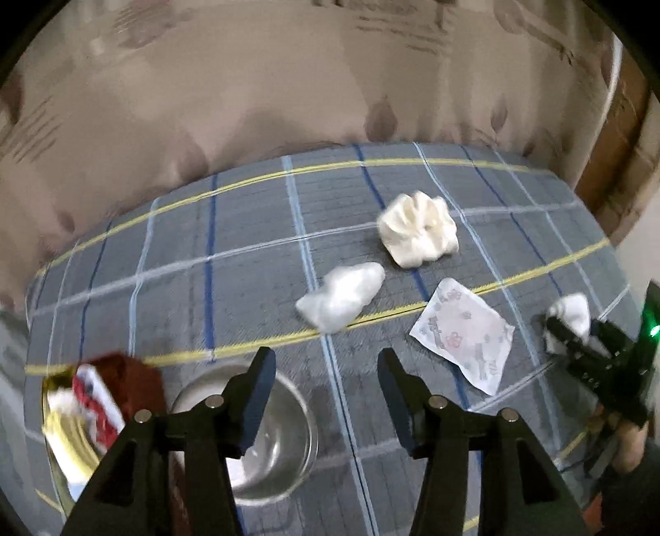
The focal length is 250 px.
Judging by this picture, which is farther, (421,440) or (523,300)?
(523,300)

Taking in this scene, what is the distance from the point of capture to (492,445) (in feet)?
0.180

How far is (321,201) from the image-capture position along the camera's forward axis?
292 mm

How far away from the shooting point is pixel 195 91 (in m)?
0.208

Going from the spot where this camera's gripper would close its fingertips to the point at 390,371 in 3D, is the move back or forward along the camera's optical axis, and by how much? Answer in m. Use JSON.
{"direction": "back", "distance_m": 0.036}

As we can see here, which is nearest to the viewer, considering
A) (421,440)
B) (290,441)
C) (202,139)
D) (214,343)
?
(421,440)

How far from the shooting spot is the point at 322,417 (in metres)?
0.178

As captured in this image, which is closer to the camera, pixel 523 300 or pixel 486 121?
pixel 523 300

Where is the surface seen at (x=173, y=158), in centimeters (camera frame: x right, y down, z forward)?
(-21.2, -17.4, 27.2)

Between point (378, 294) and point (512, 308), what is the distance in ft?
0.508

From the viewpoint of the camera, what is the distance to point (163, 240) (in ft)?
0.887

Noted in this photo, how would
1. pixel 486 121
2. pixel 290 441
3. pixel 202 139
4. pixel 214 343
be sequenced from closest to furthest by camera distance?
pixel 290 441
pixel 214 343
pixel 202 139
pixel 486 121

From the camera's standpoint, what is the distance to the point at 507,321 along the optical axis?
213mm

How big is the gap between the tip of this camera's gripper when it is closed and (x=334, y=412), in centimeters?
8.2

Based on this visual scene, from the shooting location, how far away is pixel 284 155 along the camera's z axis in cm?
32.7

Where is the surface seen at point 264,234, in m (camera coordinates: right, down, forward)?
(-0.067, -0.055, 0.269)

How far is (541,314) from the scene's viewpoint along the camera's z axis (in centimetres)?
21.3

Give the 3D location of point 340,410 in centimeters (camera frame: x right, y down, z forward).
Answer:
(1.1, 9.9, 18.1)

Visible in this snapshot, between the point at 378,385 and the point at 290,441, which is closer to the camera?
the point at 290,441

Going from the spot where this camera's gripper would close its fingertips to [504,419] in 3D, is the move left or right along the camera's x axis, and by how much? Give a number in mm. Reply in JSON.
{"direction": "right", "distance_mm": 59}

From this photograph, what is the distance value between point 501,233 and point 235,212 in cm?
34.2

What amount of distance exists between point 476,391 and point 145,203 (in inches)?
19.06

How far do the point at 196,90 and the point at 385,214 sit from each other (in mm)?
271

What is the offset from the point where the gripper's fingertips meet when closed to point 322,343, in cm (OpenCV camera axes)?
(-0.3, 1.5, 7.9)

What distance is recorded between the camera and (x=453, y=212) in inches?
11.26

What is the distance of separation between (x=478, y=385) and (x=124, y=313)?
0.365 meters

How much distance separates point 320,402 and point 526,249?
1.038 ft
